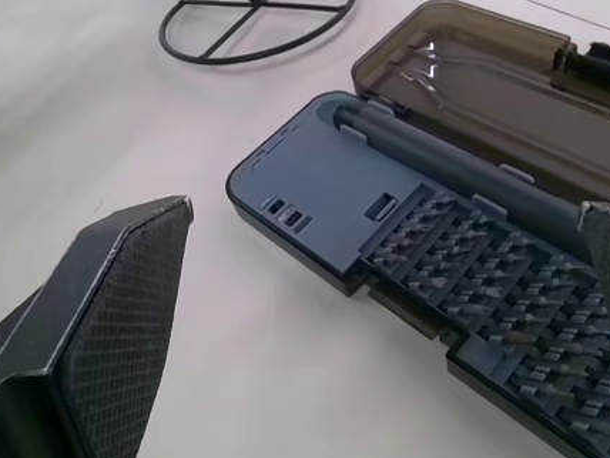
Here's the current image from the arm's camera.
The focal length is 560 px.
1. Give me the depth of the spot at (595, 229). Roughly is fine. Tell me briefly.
I'd say 95 mm.
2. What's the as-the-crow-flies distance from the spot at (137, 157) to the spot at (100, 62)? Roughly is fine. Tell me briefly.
Straight line: 108 mm.
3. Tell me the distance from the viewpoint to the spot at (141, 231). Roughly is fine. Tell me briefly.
Roughly 79 mm from the viewpoint.
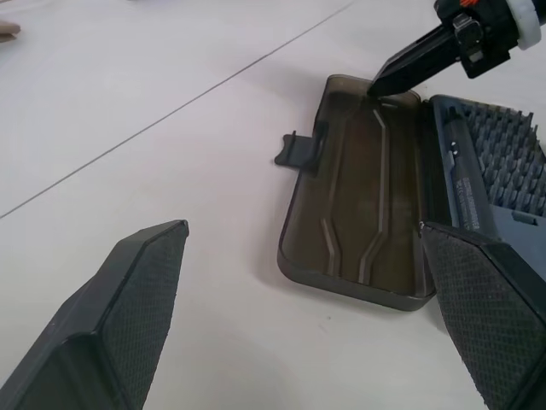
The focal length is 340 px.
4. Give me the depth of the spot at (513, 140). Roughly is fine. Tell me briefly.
I'd say 252 mm.
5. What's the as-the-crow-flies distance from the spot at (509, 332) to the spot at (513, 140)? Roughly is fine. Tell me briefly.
Straight line: 244 mm.
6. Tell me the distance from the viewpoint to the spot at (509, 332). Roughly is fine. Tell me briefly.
Roughly 64 mm from the viewpoint.
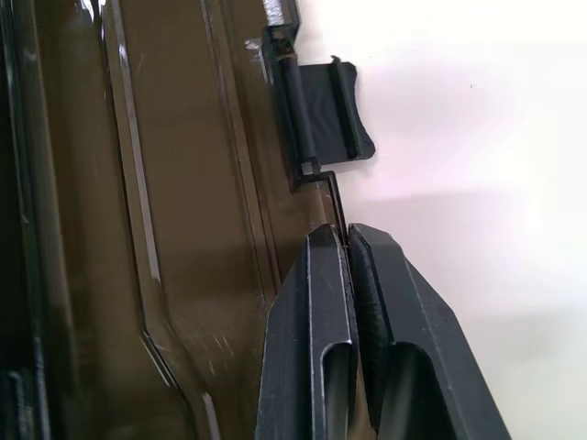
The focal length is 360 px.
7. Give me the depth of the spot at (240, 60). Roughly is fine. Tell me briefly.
I'd say 114 mm.
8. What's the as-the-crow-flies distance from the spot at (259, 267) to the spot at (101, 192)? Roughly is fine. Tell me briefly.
Straight line: 48 mm.
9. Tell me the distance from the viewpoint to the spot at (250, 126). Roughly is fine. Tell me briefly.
Roughly 111 mm from the viewpoint.
